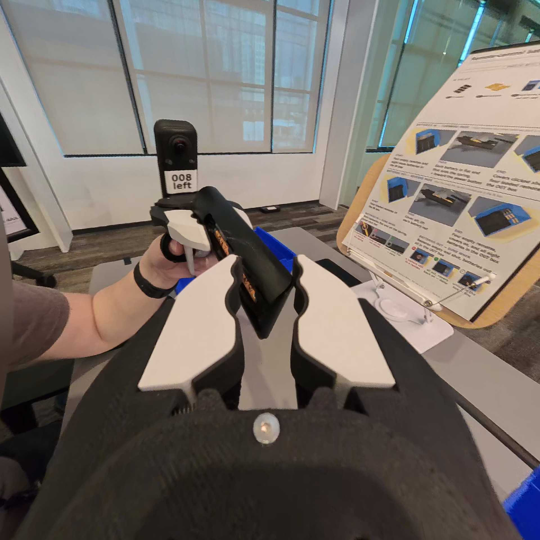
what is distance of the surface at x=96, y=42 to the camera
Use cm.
193.2
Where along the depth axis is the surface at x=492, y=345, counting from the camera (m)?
1.403
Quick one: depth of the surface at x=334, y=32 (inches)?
105.8
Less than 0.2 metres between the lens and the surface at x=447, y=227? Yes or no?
no
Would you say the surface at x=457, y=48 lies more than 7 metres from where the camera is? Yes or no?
no
